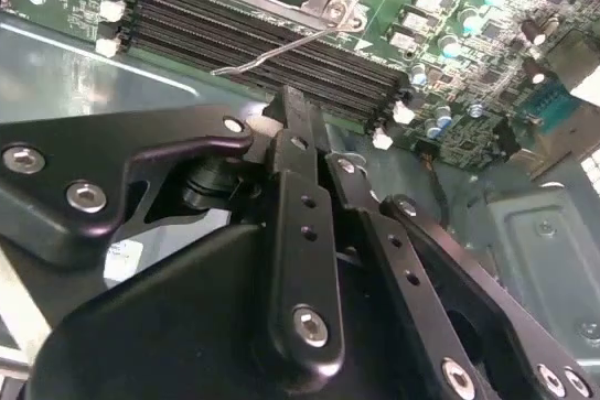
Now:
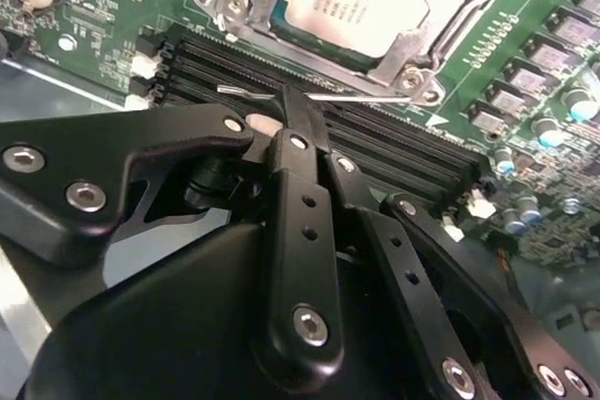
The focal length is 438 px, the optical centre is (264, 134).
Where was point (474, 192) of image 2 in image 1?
[398, 103]
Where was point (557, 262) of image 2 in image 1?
[472, 163]
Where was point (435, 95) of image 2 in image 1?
[359, 22]
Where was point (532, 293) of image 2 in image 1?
[451, 188]
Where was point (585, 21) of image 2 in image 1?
out of view
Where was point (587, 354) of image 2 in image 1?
[486, 220]
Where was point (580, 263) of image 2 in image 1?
[488, 161]
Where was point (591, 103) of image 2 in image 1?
[478, 18]
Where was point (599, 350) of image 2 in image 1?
[495, 216]
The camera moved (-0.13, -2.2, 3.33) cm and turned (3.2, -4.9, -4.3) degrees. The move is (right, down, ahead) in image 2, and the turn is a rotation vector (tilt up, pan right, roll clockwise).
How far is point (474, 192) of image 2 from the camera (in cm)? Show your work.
In image 1: (398, 103)
Lens distortion: small
With the camera's turn undone = (398, 103) rotated by (-3.2, 4.9, 4.3) degrees = (441, 139)
Parallax in y = 139 − 192 = -53 px
Pixels from centre = 139 − 134 = 5 px
Depth = (focal length × move down − pixels from centre × move ahead) ÷ parallax = (438 × (-2.2) − 5 × 3.33) ÷ (-53) = (-963.6 − 16.65) ÷ (-53) = -980.25 ÷ (-53) = 18.5 cm
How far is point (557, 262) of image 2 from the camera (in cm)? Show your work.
In image 1: (472, 163)
Lens distortion: small
With the camera's turn undone = (472, 163) rotated by (-3.2, 4.9, 4.3) degrees = (518, 207)
Parallax in y = 207 − 262 = -55 px
Pixels from centre = 207 − 134 = 73 px
Depth = (focal length × move down − pixels from centre × move ahead) ÷ parallax = (438 × (-2.2) − 73 × 3.33) ÷ (-55) = (-963.6 − 243.09) ÷ (-55) = -1206.69 ÷ (-55) = 21.9 cm
